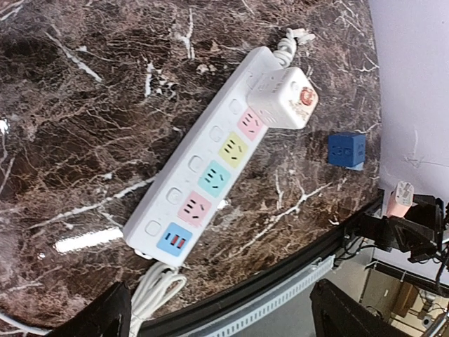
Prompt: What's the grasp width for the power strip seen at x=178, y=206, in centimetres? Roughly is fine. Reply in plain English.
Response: The power strip seen at x=178, y=206: about 8 centimetres.

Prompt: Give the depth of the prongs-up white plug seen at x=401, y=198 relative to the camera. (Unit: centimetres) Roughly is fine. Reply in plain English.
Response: Maybe 26 centimetres.

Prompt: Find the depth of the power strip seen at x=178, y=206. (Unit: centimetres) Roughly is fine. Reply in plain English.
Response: Depth: 26 centimetres.

